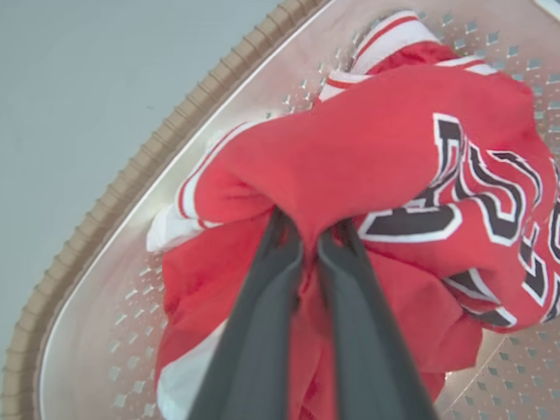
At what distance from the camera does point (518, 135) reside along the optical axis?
0.140m

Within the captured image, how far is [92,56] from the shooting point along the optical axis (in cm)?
34.3

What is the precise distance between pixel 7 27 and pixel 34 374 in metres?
0.344

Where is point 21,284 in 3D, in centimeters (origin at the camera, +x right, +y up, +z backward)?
(-21.7, -6.2, -34.2)

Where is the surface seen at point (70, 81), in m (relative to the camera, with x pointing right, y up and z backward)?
(-0.188, 0.116, -0.345)

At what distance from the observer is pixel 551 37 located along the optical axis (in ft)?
0.507

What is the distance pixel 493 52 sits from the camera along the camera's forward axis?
183 millimetres

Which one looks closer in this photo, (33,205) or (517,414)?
(517,414)

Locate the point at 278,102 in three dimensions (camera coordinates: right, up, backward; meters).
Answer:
(0.000, 0.059, -0.204)

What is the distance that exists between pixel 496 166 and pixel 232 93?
0.380 feet

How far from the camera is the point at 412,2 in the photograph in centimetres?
17.6

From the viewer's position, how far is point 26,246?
1.124ft

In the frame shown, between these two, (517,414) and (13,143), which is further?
(13,143)

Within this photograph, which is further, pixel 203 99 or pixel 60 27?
pixel 60 27

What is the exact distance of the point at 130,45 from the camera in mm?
338

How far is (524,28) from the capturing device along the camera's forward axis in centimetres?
16.0

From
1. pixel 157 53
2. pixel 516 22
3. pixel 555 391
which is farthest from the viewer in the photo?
pixel 157 53

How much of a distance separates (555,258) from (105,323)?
0.214 m

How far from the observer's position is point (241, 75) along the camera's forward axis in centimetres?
16.7

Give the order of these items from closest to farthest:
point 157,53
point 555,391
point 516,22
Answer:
point 516,22
point 555,391
point 157,53

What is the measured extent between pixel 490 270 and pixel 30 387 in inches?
7.09

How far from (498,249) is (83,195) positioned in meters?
0.327

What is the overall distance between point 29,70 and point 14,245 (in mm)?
157
